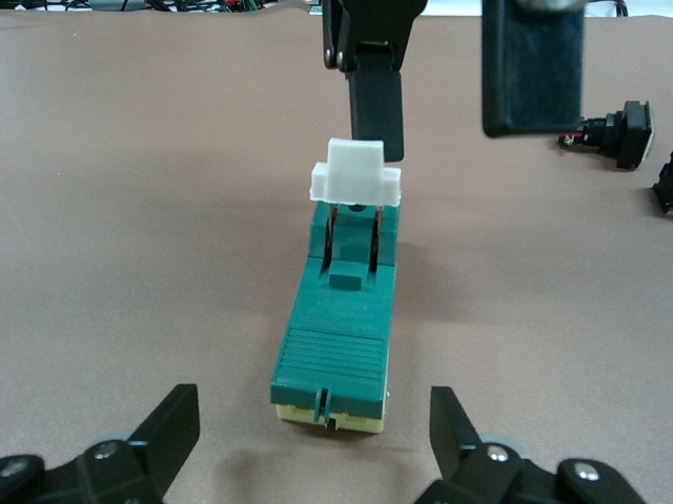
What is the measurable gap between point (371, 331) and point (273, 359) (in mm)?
54

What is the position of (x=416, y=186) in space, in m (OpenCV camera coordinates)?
(0.056, -0.051, 0.294)

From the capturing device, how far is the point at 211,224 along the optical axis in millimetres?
265

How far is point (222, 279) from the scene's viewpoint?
229 millimetres

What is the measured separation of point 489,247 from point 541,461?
125mm

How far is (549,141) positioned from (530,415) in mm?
256

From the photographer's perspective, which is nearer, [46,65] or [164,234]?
[164,234]

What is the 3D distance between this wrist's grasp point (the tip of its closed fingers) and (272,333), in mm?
51

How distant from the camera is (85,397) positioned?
17.8 centimetres

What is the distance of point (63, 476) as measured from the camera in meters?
0.104

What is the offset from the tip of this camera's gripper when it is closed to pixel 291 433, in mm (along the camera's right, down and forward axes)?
(-9, 10, 3)

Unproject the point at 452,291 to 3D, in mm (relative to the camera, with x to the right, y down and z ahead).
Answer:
(62, 19, 222)

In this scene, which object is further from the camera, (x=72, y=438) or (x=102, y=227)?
(x=102, y=227)

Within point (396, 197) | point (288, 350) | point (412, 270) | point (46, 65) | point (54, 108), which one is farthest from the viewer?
point (46, 65)

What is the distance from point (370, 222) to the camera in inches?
7.57

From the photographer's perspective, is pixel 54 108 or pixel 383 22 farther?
pixel 54 108

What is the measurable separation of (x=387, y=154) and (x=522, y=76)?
0.256ft

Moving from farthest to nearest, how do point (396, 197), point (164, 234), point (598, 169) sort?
point (598, 169), point (164, 234), point (396, 197)

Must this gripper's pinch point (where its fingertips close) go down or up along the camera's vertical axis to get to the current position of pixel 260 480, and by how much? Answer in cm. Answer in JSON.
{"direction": "down", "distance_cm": 2.3}

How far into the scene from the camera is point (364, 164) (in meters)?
0.181

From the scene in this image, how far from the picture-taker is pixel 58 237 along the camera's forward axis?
25.6 cm

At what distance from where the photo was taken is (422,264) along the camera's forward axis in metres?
0.237

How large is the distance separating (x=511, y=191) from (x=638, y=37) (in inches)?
17.26

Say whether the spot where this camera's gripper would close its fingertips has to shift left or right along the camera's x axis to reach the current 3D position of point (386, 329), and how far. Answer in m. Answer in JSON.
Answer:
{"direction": "right", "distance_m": 0.030}

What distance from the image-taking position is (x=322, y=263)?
0.637 feet

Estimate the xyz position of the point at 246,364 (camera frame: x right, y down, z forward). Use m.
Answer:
(-0.044, 0.051, 0.190)

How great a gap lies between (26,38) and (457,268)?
662 millimetres
